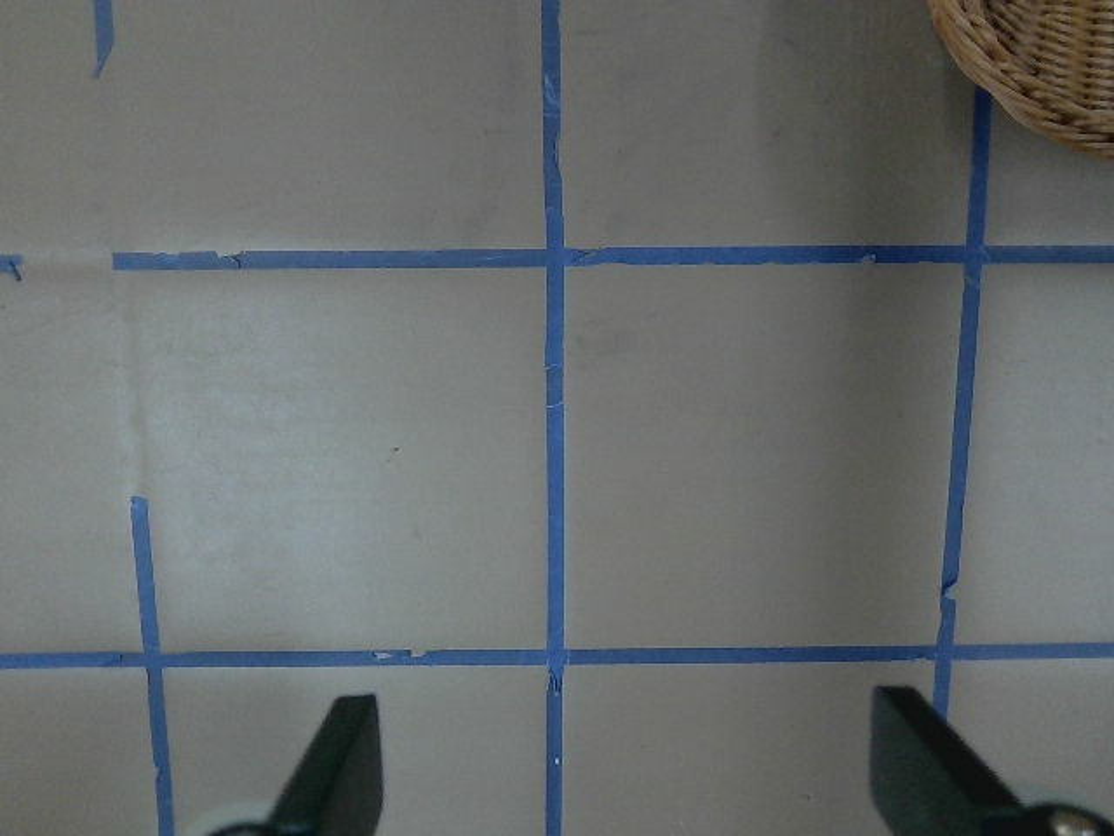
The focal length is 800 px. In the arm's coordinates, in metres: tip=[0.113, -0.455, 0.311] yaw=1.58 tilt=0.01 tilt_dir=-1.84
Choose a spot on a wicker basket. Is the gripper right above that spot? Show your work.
Wicker basket: at (1041, 53)
Where the gripper would land: (586, 468)
Gap right in the image ~ 0.247 m
Gap up in the image ~ 0.226 m
Image right, in the arm's axes = (cos(yaw), sin(yaw)) = (cos(1.58), sin(1.58)) = (-0.009, 1.000)
Image up, in the arm's axes = (-sin(yaw), cos(yaw)) = (-1.000, -0.009)
Move = gap right * image right + gap up * image up = 0.247 * (-0.009, 1.000) + 0.226 * (-1.000, -0.009) = (-0.228, 0.245) m
Goal = tip + move = (0.113, -0.455) + (-0.228, 0.245) = (-0.115, -0.210) m
Distance to move = sqrt((-0.228)**2 + 0.245**2) = 0.335 m
Lined up (within 0.02 m)? 0.335 >= 0.02, so no
